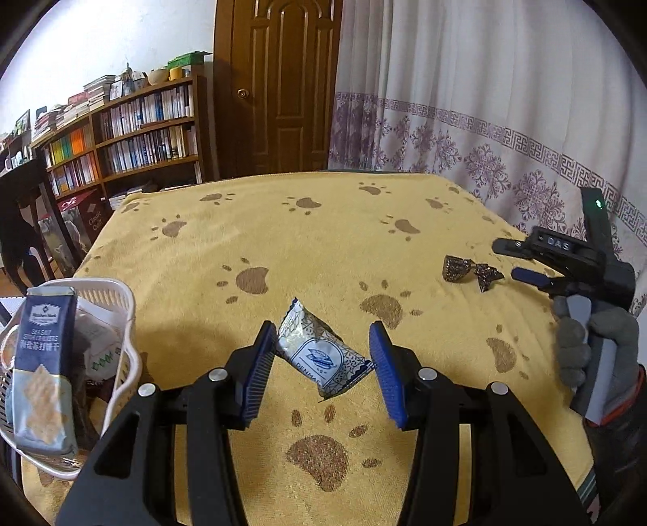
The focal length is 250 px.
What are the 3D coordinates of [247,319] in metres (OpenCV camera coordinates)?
(-0.070, 0.051, 0.226)

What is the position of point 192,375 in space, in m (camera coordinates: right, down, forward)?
(-0.106, 0.091, 0.172)

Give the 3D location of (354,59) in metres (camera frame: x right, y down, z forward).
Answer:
(0.183, -1.118, 1.001)

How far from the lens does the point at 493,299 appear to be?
26.0 centimetres

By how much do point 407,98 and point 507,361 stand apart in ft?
3.592

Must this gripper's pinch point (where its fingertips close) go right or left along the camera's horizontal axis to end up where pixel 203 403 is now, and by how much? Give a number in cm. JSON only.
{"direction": "left", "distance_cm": 3.6}

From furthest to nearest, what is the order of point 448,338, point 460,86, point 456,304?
1. point 460,86
2. point 456,304
3. point 448,338

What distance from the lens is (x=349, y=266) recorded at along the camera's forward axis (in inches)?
11.59

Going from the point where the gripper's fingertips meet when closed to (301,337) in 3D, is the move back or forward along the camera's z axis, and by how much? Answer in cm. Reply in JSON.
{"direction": "back", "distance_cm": 2.4}

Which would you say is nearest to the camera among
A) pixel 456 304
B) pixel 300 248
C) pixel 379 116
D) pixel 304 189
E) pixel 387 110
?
pixel 456 304

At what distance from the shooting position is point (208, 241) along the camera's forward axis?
309mm

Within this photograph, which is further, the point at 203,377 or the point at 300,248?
the point at 300,248

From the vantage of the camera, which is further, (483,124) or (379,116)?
(379,116)

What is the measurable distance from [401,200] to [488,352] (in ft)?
1.083

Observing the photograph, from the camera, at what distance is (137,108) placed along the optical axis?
101.0cm

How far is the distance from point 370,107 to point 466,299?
1260 millimetres

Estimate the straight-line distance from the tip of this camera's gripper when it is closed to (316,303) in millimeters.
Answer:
118

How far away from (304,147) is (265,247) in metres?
1.530

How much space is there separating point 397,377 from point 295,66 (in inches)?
70.08

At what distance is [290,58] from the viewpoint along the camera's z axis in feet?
3.911

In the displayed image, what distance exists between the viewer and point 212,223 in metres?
0.343

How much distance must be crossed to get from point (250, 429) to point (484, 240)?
0.435 metres

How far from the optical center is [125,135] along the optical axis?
3.477 ft

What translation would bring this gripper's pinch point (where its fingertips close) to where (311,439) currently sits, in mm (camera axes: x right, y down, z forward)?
(-7, 90, 16)

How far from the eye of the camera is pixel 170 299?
0.229 meters

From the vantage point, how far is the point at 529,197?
0.467 metres

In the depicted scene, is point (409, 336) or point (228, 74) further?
point (228, 74)
